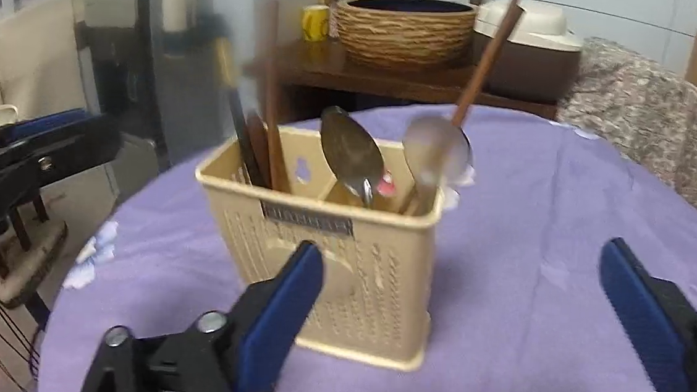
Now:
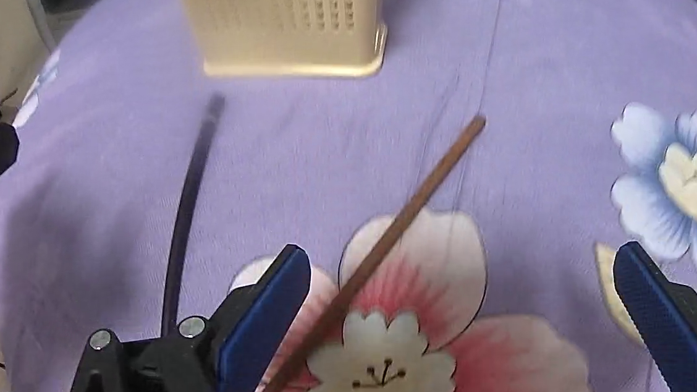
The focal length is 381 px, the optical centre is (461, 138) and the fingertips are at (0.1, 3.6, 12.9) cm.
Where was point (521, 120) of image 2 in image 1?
out of view
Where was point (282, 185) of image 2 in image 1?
out of view
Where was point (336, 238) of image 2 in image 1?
out of view
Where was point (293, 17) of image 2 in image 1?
[346, 322]
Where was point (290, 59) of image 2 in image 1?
[342, 346]
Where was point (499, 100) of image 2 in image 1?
out of view
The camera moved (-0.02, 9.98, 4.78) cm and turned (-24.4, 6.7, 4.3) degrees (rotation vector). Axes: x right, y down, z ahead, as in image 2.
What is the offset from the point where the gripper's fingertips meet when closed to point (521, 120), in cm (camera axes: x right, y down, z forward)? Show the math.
In image 1: out of view, so can't triangulate
Depth by eye: about 22.9 cm
Right of the camera = (x - centre x) * depth / focal length = (521 - 461) * 22.9 / 381 = 3.6 cm
Down from the camera = (y - centre y) * depth / focal length = (120 - 138) * 22.9 / 381 = -1.1 cm
From the fingertips = (right, down, depth) - fingertips = (3.6, -1.1, 22.9) - (0.1, 3.6, 12.9) = (3.5, -4.7, 10.0) cm
Would the fingertips close on that exact spot? no
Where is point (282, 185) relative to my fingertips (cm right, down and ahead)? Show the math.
In image 1: out of view, so can't triangulate
Depth by eye: about 18.1 cm
Right of the camera: about -9.3 cm
Down from the camera: about 2.4 cm
From the fingertips = (right, down, depth) - fingertips = (-9.3, 2.4, 18.1) - (0.1, 3.6, 12.9) = (-9.4, -1.2, 5.2) cm
Would the fingertips close on that exact spot? no
